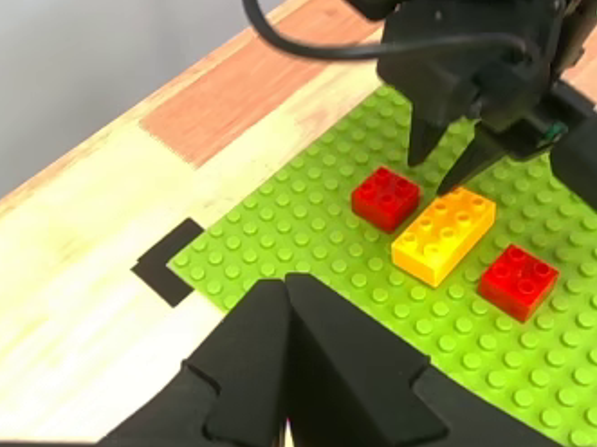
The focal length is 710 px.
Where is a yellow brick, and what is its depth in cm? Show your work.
Position in the image: (448, 229)
Opposite edges: (423, 213), (466, 253)
Size in pixels = √((466 - 423)² + (253 - 213)²) = 59 px
Actual size ≈ 3.5 cm
Distance from the camera = focal length · actual size / size in pixels = 710 · 3.5 / 59 = 42.1 cm
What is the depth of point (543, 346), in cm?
39.7
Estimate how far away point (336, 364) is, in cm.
7.4
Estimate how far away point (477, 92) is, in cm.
30.9
